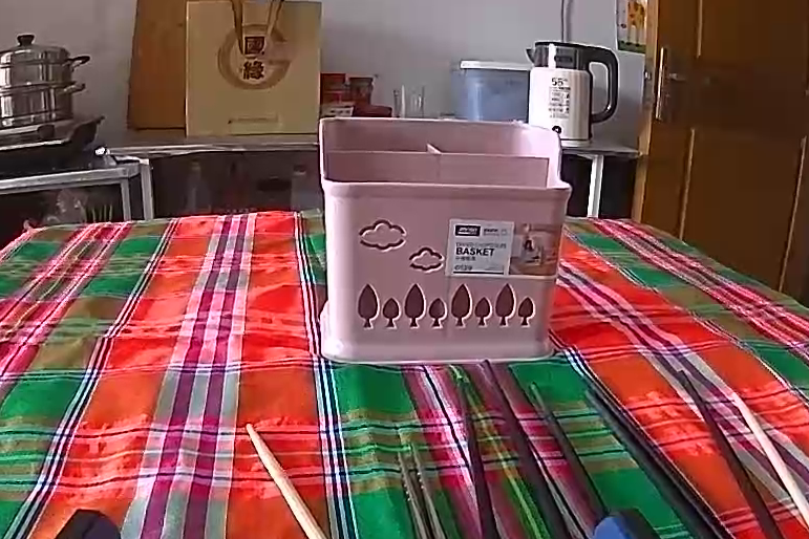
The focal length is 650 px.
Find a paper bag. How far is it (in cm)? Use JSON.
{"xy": [251, 65], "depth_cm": 136.9}
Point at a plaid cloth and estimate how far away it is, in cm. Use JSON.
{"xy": [157, 442], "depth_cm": 30.3}
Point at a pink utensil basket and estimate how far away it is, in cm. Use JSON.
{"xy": [439, 243], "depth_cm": 37.0}
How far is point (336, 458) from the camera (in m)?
0.299
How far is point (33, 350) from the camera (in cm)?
38.8
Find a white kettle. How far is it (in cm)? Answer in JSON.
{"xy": [568, 91], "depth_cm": 130.7}
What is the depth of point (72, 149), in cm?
127.2
